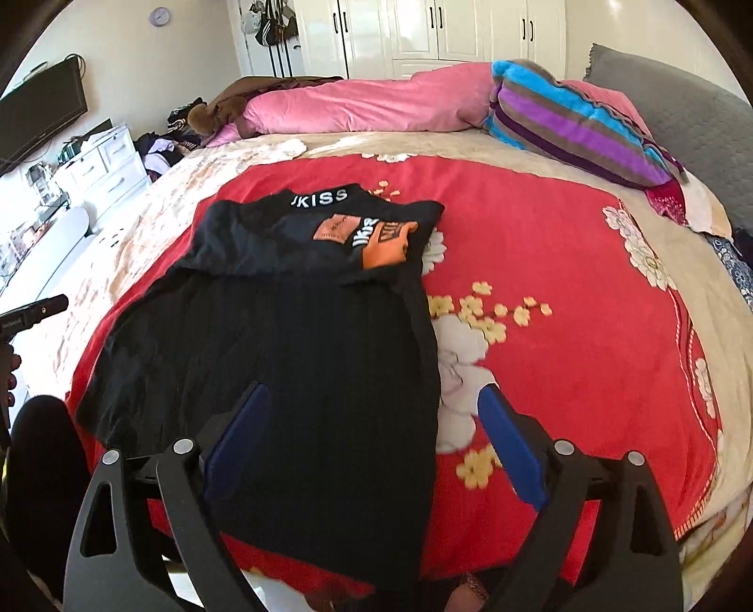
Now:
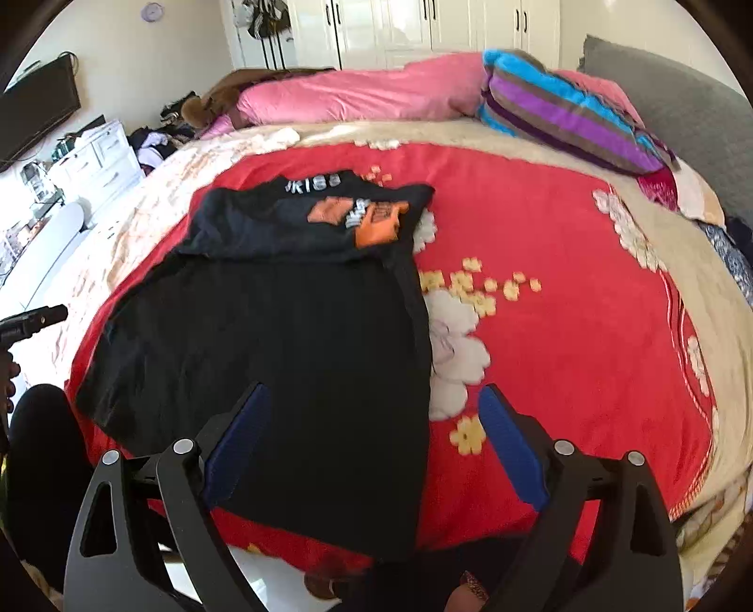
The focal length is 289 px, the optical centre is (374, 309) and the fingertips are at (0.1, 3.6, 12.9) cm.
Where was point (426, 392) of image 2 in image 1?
[434, 424]
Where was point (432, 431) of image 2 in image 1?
[439, 464]
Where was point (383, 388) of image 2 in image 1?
[390, 419]
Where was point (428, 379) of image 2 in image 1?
[436, 410]
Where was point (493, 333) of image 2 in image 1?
[503, 361]
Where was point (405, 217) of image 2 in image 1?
[414, 236]
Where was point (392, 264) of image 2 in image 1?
[400, 288]
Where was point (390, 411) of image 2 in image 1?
[396, 443]
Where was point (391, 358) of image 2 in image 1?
[398, 387]
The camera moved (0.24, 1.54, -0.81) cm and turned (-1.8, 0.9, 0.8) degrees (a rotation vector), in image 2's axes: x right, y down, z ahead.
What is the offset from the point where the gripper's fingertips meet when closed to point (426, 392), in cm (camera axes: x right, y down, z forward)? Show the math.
In image 1: (434, 424)
Lens distortion: too large to triangulate
Estimated depth ≈ 20.6 cm
Right of the camera ≈ 3.9 cm
Down from the camera ≈ 6.1 cm
From the fingertips = (right, down, depth) − fingertips = (3.9, 6.1, 20.6) − (0.1, 3.6, 12.9) = (3.8, 2.5, 7.7) cm
Would the fingertips close on that exact spot? no
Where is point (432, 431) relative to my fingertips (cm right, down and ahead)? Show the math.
In image 1: (439, 464)
Lens distortion: too large to triangulate
Estimated depth ≈ 19.5 cm
Right of the camera ≈ 4.3 cm
Down from the camera ≈ 8.9 cm
From the fingertips = (right, down, depth) − fingertips = (4.3, 8.9, 19.5) − (0.1, 3.6, 12.9) = (4.2, 5.3, 6.6) cm
Would the fingertips close on that exact spot? no
